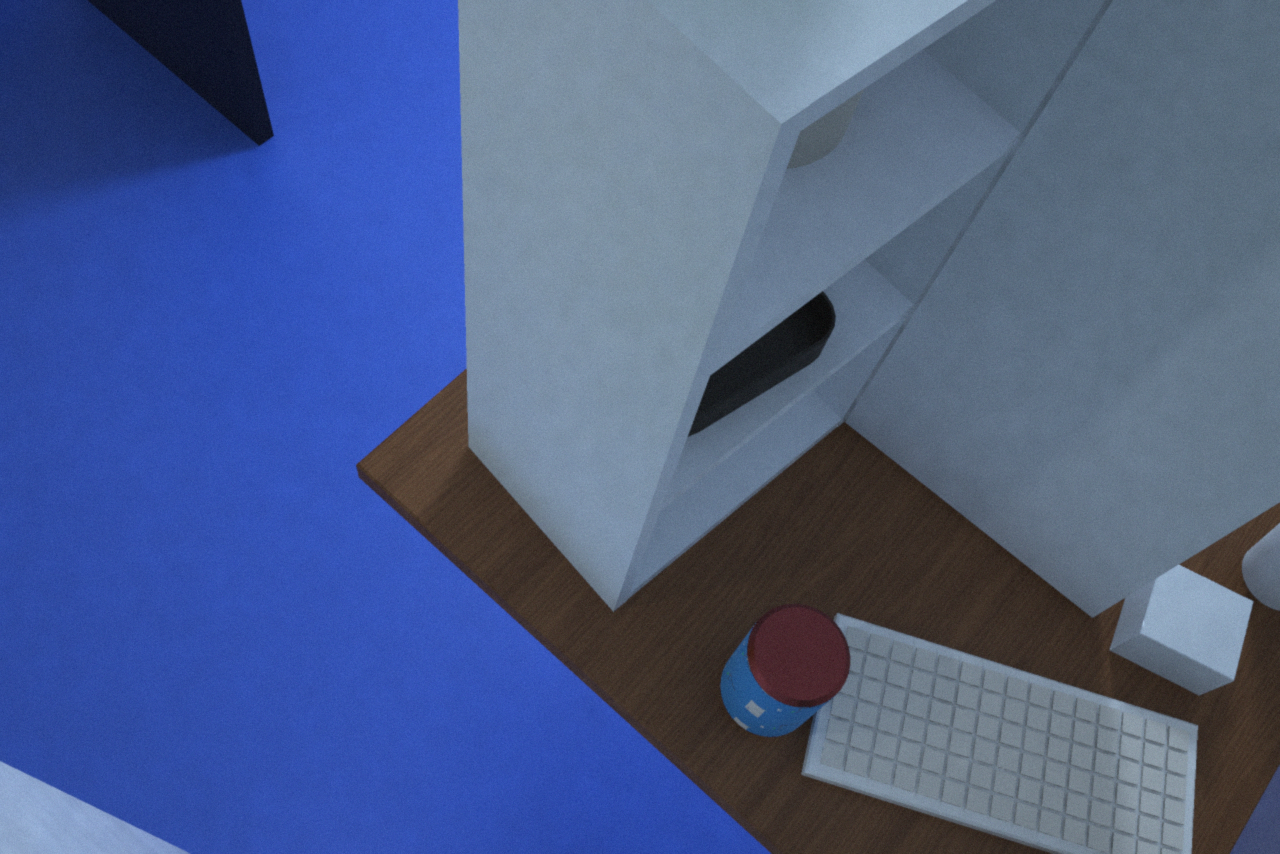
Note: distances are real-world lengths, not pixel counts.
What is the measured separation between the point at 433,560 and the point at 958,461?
1.132m

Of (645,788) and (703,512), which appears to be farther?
(645,788)

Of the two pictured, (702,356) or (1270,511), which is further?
(1270,511)

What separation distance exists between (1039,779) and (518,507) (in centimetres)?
45.8

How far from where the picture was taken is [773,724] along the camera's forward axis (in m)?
0.844

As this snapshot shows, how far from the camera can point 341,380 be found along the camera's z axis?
2006mm

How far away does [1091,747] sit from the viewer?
900mm

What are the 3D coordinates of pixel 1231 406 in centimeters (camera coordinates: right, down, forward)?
(36.4, -1.3, 71.0)

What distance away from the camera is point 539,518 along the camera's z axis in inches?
36.38

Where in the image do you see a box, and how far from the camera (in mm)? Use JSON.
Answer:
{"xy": [1184, 630], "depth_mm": 914}

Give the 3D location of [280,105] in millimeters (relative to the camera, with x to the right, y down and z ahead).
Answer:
(-702, -628, 2250)

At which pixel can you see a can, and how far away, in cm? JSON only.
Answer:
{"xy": [785, 670], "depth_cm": 79.8}

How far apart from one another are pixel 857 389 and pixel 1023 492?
6.09 inches

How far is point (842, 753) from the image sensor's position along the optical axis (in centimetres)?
87.1

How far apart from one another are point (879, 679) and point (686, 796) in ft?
3.116

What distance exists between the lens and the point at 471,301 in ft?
2.467

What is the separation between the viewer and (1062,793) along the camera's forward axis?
87.8cm

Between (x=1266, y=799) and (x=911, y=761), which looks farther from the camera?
(x=1266, y=799)

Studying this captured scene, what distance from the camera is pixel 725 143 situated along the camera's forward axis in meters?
0.435
